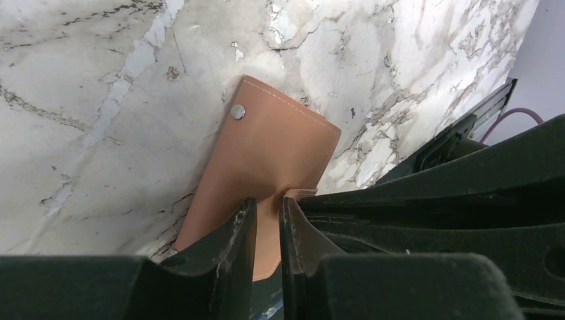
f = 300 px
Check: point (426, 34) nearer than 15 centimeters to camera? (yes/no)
no

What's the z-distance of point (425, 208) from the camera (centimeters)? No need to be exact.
The camera is 13 centimeters from point (425, 208).

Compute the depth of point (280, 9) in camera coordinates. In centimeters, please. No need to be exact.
That's 13 centimeters.

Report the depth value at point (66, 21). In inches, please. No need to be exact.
Looks like 3 inches.

